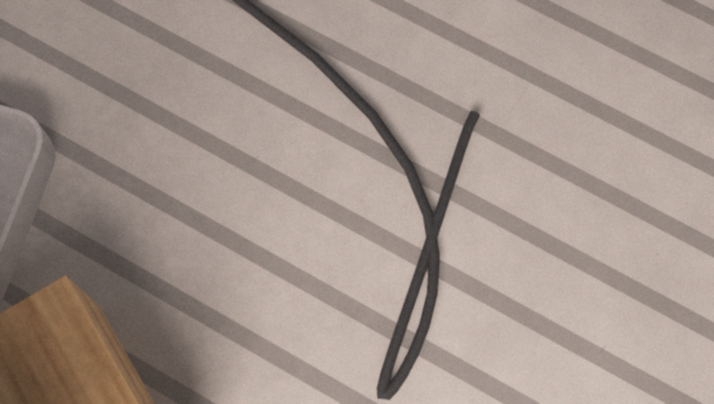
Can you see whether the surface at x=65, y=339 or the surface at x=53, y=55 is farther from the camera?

surface at x=53, y=55

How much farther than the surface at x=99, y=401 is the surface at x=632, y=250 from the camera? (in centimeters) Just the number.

8.2

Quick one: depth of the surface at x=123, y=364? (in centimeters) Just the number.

47.4

